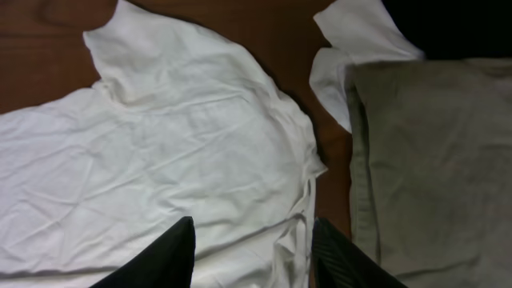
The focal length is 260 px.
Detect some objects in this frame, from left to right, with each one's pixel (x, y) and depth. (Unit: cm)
white cloth: [180, 120], 32.2 cm
white cloth: [358, 31], 30.4 cm
olive green cloth: [431, 169], 24.0 cm
black cloth: [442, 29], 29.4 cm

